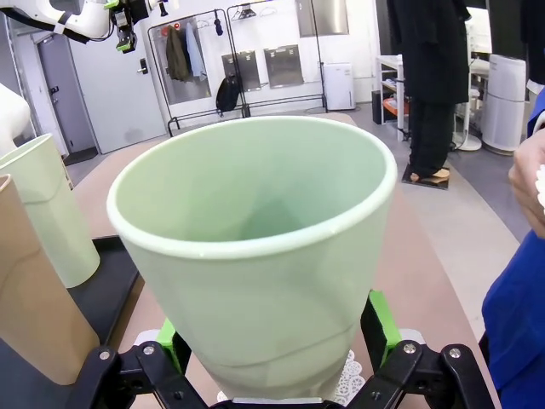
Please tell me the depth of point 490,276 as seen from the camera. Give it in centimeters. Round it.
about 121 cm
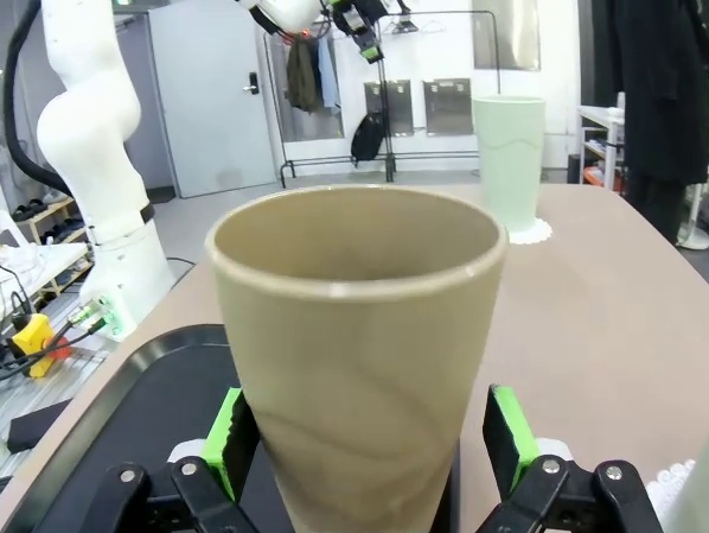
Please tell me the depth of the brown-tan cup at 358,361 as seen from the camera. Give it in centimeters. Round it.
about 8 cm
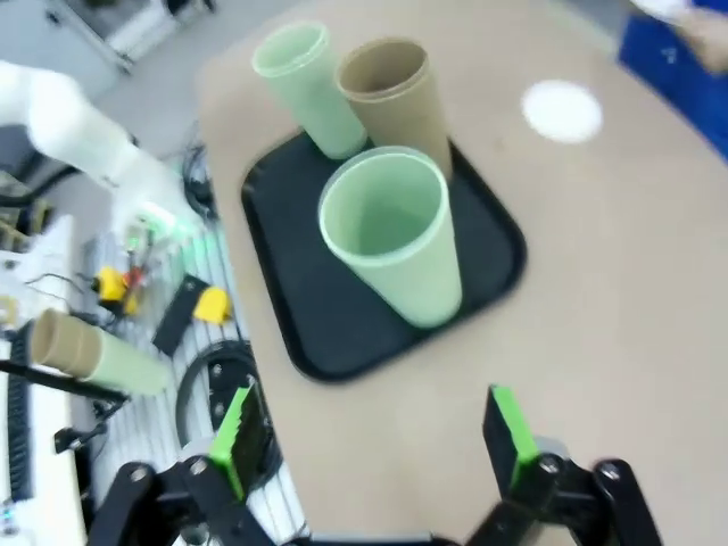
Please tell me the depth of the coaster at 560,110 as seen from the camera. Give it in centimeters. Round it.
about 43 cm
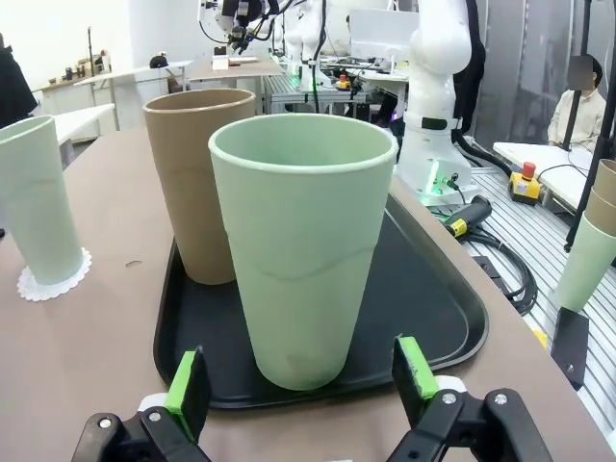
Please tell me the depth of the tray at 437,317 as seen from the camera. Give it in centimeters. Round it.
about 27 cm
